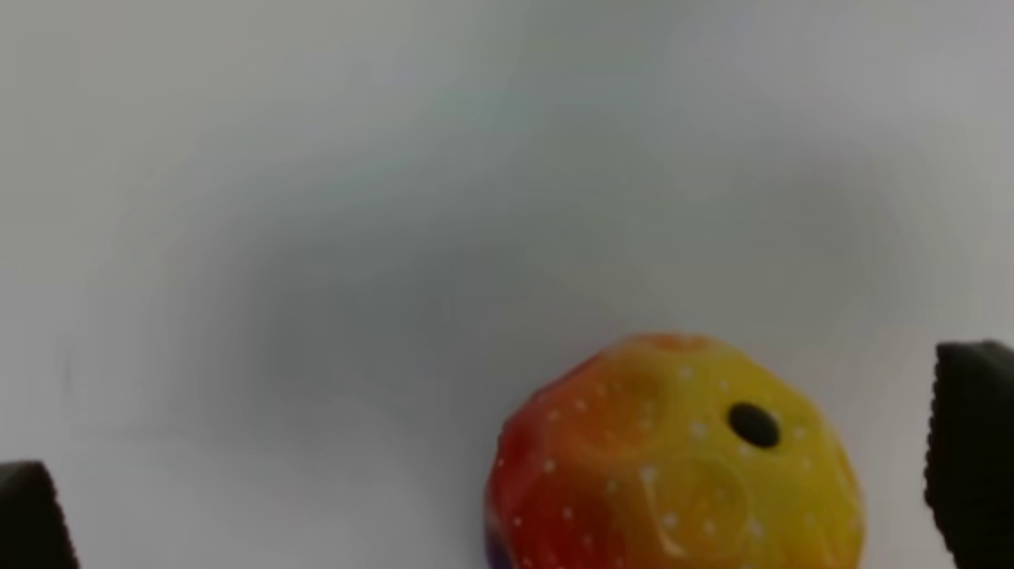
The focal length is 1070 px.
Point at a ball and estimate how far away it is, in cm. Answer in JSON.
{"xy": [676, 502], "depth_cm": 16.3}
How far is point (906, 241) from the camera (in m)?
0.238
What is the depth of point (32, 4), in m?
0.245
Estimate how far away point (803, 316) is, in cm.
22.9
